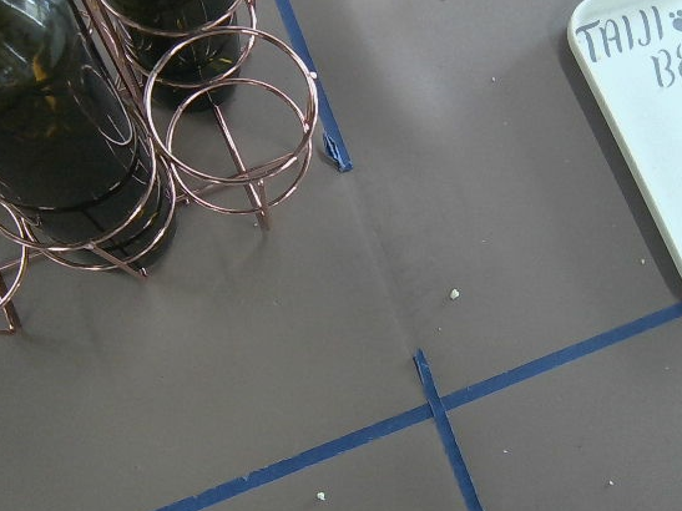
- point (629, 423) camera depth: 40.8 cm
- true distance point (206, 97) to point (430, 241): 18.8 cm
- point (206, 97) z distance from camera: 40.8 cm
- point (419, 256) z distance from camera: 41.2 cm
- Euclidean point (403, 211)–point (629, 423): 21.7 cm
